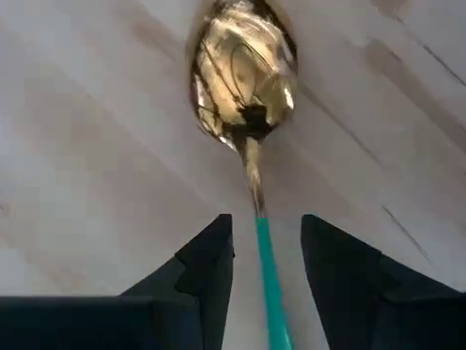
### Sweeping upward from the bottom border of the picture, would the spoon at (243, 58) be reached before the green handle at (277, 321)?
No.

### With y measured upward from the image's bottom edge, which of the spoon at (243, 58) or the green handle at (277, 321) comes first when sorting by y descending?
The spoon.

